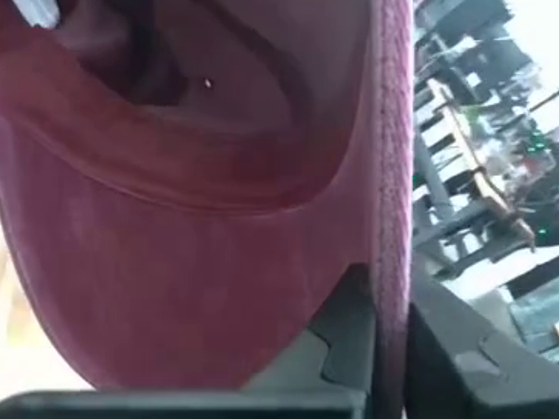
Is the camera closer to pixel column 504, row 159 than to the crown at column 142, row 193? Return JSON.
Answer:
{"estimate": false}
